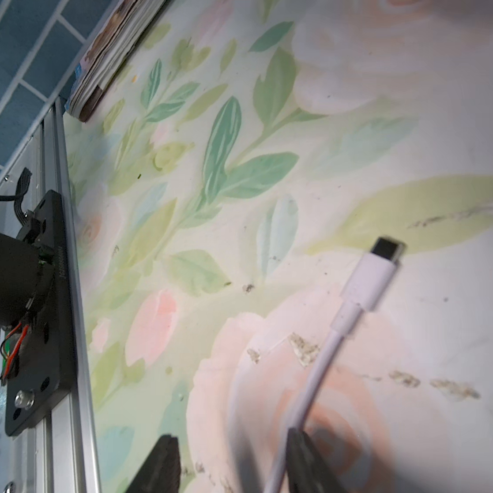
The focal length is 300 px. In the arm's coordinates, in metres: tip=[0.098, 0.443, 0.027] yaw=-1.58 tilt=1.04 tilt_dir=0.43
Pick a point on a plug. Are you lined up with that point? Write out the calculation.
Plug: at (370, 275)
Going straight down, the gripper lands at: (254, 442)
Error right in the picture: about 0.049 m
Error up in the picture: about 0.049 m
Picture right, in the arm's axes = (cos(yaw), sin(yaw)) = (cos(-1.58), sin(-1.58)) = (-0.009, -1.000)
Picture up, in the arm's axes = (-sin(yaw), cos(yaw)) = (1.000, -0.009)
Move = error right * picture right + error up * picture up = 0.049 * (-0.009, -1.000) + 0.049 * (1.000, -0.009) = (0.049, -0.049) m
Goal = tip + move = (0.098, 0.443) + (0.049, -0.049) = (0.147, 0.394) m
Distance to move = sqrt(0.049^2 + (-0.049)^2) = 0.069 m
Lined up (within 0.02 m)? 0.069 >= 0.02, so no
